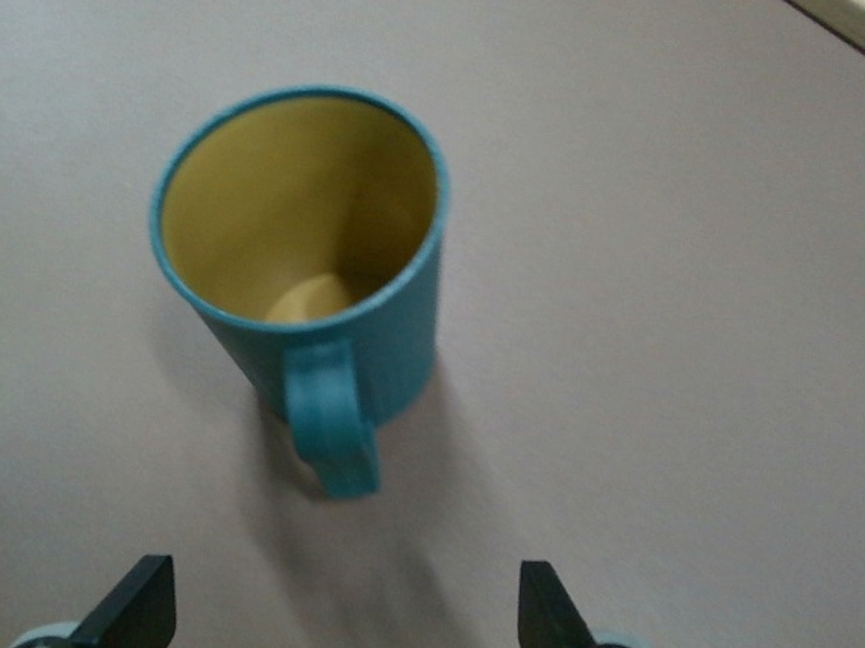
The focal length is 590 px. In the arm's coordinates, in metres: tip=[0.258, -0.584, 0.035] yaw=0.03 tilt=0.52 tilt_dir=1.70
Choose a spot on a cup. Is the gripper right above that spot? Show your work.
Cup: at (302, 270)
Spot straight below the gripper: (363, 600)
Error right in the picture ≈ -0.024 m
Error up in the picture ≈ 0.129 m
Picture right, in the arm's axes = (cos(yaw), sin(yaw)) = (cos(0.03), sin(0.03)) = (1.000, 0.030)
Picture up, in the arm's axes = (-sin(yaw), cos(yaw)) = (-0.030, 1.000)
Move = error right · picture right + error up · picture up = -0.024 · (1.000, 0.030) + 0.129 · (-0.030, 1.000) = (-0.028, 0.128) m
Goal = tip + move = (0.258, -0.584) + (-0.028, 0.128) = (0.230, -0.456) m
Distance to move = √((-0.028)² + 0.128²) = 0.131 m
Lined up (within 0.02 m)? 0.131 ≥ 0.02, so no
